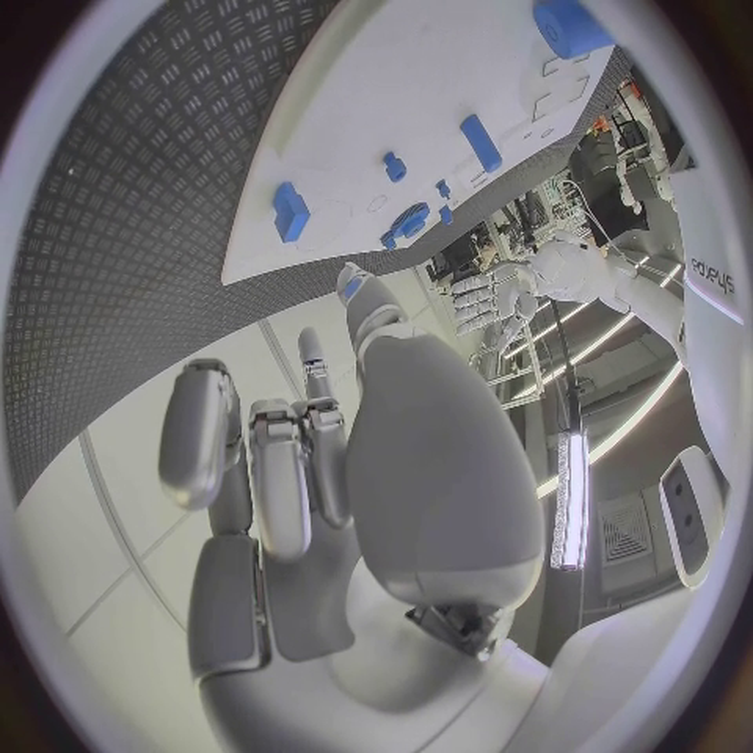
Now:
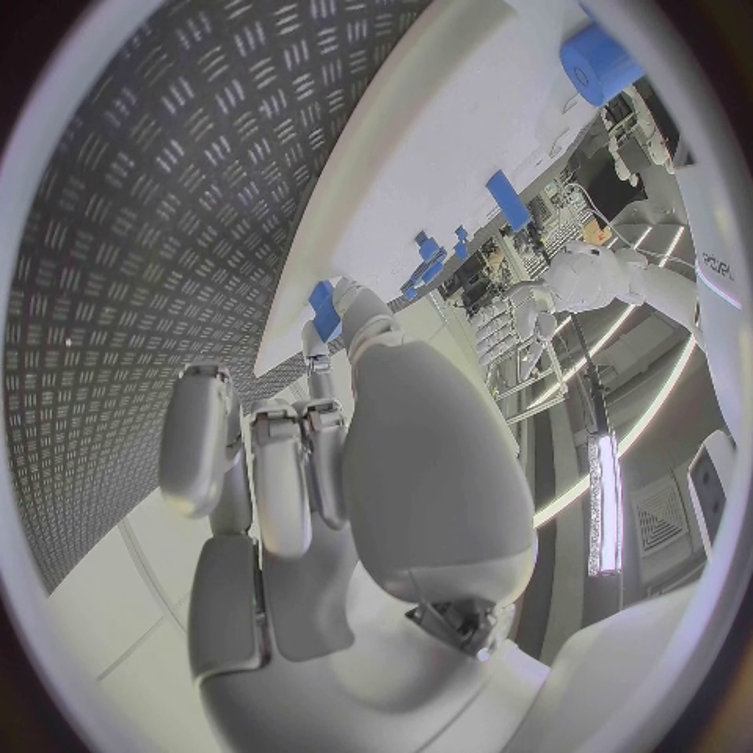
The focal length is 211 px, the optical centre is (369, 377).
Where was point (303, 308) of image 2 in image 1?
[267, 211]
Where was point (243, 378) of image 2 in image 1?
[210, 286]
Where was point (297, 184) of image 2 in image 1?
[272, 79]
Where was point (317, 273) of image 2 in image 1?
[281, 174]
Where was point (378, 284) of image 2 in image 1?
[354, 221]
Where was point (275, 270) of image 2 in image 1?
[247, 160]
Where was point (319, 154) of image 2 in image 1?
[293, 57]
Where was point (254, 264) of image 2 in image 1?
[229, 147]
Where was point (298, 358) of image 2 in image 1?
[270, 285]
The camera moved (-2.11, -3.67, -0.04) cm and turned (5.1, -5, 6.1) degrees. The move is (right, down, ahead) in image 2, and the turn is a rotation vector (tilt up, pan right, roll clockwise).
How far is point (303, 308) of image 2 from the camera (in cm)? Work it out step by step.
In image 1: (267, 211)
Lens distortion: too large to triangulate
Depth: about 13.6 cm
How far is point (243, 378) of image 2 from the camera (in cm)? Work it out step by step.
In image 1: (210, 286)
Lens distortion: too large to triangulate
Depth: about 16.9 cm
